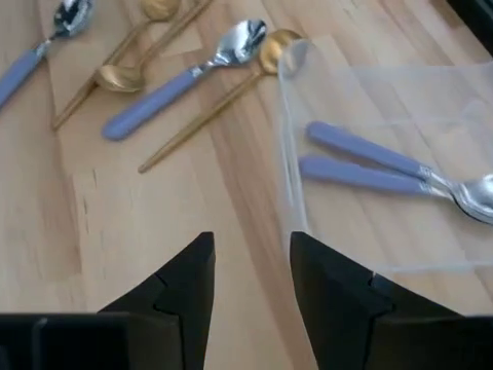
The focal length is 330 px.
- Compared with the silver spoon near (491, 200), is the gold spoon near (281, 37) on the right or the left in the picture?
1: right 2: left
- 2: left
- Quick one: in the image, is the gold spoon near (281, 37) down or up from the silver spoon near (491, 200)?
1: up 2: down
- 1: up
